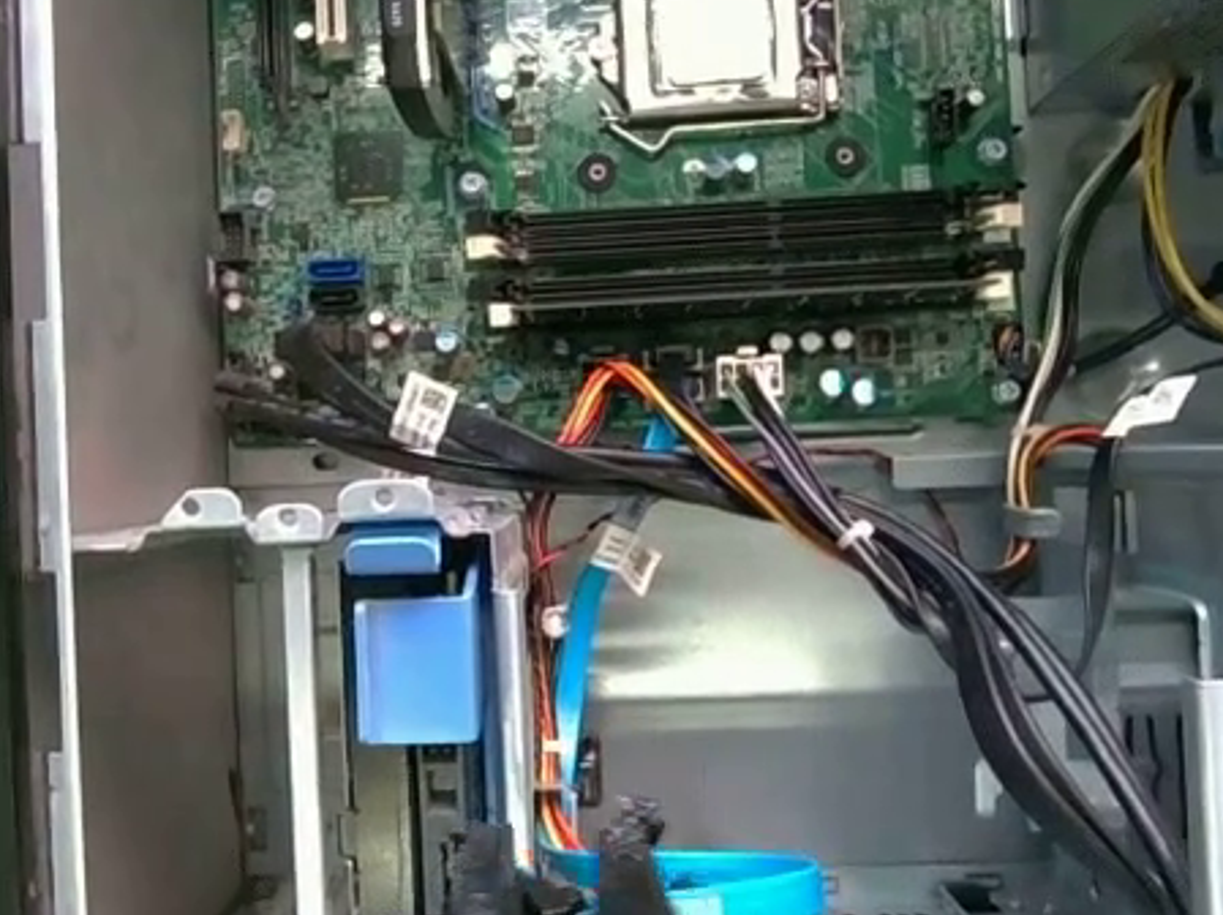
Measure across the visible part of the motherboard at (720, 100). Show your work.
Actual size ~ 24.4 cm
Edges: (220, 108), (1010, 96)
Apparent size = sqrt((1010 - 220)**2 + (108 - 96)**2) = 790 px
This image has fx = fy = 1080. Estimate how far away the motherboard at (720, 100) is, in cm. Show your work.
Depth = focal length * actual size / apparent size = 1080 * 24.4 / 790 = 33.4 cm
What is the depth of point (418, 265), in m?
0.34
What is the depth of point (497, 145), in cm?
33.5
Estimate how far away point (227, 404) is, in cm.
30.2
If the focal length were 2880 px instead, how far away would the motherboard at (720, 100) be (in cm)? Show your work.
Depth = focal length * actual size / apparent size = 2880 * 24.4 / 790 = 89.0 cm
